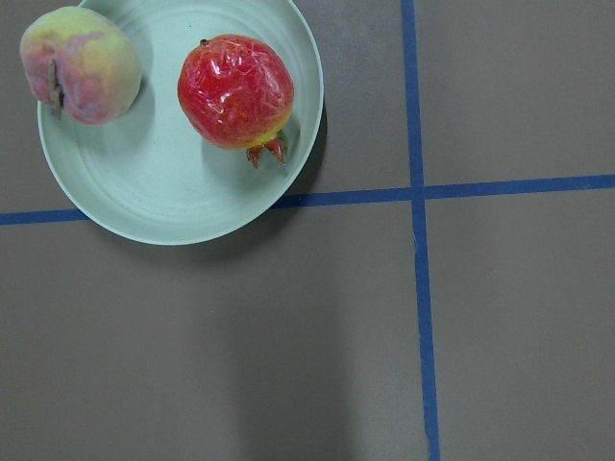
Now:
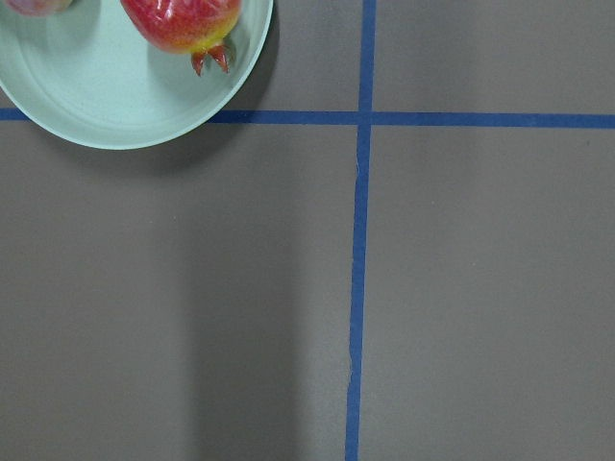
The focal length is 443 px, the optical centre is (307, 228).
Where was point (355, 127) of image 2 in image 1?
[408, 202]
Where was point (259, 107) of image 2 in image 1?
[313, 190]
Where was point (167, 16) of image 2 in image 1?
[230, 120]
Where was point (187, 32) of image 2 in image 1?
[248, 131]
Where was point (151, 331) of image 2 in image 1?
[218, 424]
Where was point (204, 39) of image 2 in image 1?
[263, 136]
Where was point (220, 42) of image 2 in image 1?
[275, 136]
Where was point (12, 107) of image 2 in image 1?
[74, 208]
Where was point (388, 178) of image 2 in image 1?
[447, 250]
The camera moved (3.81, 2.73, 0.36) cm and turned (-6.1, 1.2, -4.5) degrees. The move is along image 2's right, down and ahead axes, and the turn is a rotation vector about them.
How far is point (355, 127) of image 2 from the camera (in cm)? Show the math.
Match in image 1: (408, 202)
Lens distortion: small
Without the rotation = (408, 202) rotated by (6.1, -1.2, 4.5) degrees = (403, 162)
Disparity in x = 403 - 355 = 48 px
Pixels from centre = 403 - 307 = 96 px
Depth = (focal length * move right - pixels from centre * move ahead) / disparity = (443 * 3.81 - 96 * 0.36) / 48 = (1687.83 - 34.56) / 48 = 1653.27 / 48 = 34.4 cm
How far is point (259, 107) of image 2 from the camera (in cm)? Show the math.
Match in image 1: (313, 190)
Lens distortion: small
Without the rotation = (313, 190) rotated by (6.1, -1.2, 4.5) degrees = (309, 142)
Disparity in x = 309 - 259 = 50 px
Pixels from centre = 309 - 307 = 2 px
Depth = (focal length * move right - pixels from centre * move ahead) / disparity = (443 * 3.81 - 2 * 0.36) / 50 = (1687.83 - 0.72) / 50 = 1687.11 / 50 = 33.7 cm
